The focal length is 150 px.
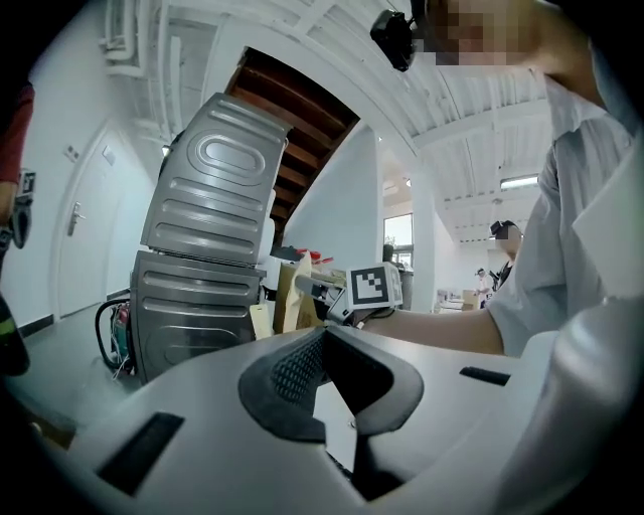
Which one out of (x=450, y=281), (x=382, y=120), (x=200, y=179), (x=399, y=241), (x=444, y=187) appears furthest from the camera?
(x=450, y=281)

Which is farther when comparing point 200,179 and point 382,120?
point 382,120

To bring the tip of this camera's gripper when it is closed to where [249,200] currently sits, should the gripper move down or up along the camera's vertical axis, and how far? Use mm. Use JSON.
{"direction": "up", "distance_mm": 292}

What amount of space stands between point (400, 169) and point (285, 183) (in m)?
2.070

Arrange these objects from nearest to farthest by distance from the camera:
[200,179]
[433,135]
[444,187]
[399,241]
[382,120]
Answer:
[200,179] → [382,120] → [433,135] → [444,187] → [399,241]

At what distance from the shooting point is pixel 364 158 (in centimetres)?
136.7

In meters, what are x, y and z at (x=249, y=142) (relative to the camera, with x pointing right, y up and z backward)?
(-0.361, 0.542, -0.589)

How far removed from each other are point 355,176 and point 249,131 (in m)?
1.111

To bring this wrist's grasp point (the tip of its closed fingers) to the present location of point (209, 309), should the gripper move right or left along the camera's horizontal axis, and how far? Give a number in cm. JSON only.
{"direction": "left", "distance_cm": 45.6}

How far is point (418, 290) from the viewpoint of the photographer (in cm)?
158.7

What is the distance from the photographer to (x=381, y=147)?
1.387 m

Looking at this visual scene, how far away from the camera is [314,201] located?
1.983 m

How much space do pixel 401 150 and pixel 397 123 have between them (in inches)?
13.95

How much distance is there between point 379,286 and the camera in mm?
206

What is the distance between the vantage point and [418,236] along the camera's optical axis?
1.687 meters

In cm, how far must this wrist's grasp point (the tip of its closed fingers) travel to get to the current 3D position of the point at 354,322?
13.4

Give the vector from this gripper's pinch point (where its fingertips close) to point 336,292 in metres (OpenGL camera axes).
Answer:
(0.012, -0.008, -0.134)

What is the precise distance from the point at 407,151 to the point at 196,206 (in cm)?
207.0

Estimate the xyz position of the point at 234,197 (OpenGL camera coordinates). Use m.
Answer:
(-0.377, 0.242, -0.567)

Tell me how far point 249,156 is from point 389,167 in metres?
2.627

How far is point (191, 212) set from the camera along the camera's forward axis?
0.459 meters

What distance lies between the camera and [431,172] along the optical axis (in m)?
1.977

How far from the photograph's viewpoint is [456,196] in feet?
8.230

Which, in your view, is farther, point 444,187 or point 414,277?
point 444,187

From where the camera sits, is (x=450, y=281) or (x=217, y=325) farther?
(x=450, y=281)

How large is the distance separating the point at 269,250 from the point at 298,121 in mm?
1466

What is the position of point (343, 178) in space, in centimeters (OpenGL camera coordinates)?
(21.5, 84.7, -157.3)
